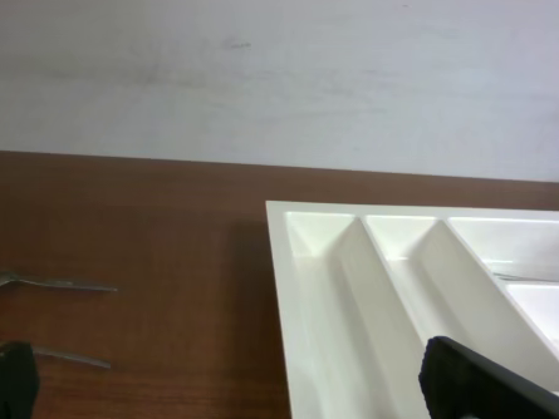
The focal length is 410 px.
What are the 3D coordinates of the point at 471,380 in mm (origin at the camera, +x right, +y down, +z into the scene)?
(36, 33, 81)

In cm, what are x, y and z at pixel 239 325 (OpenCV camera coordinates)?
(-3.3, 9.5, 33.0)

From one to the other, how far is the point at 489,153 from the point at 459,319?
0.37m

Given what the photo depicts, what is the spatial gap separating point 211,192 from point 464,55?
382 millimetres

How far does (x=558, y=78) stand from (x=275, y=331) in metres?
0.53

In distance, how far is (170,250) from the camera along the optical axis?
1.354 ft

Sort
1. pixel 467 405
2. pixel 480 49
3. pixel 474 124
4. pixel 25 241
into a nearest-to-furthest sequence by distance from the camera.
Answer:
pixel 467 405
pixel 25 241
pixel 480 49
pixel 474 124

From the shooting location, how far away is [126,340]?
11.88 inches

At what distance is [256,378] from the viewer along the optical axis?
287 mm

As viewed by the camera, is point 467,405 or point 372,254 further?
point 372,254

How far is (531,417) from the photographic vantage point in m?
0.07

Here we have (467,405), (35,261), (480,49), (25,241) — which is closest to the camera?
(467,405)

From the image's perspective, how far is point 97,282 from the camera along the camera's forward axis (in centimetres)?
35.6

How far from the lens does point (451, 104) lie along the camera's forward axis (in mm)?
603

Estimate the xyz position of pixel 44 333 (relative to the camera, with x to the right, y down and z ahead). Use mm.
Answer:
(-184, 97, 298)

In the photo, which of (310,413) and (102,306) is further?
(102,306)

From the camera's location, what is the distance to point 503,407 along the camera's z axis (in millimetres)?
73

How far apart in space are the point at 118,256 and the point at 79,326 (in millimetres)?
97

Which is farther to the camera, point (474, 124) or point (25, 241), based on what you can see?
point (474, 124)

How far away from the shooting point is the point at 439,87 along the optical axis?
591 millimetres

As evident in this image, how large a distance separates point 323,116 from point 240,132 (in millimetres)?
122

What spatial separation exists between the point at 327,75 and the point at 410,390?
1.395 ft

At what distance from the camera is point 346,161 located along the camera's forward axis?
2.087ft
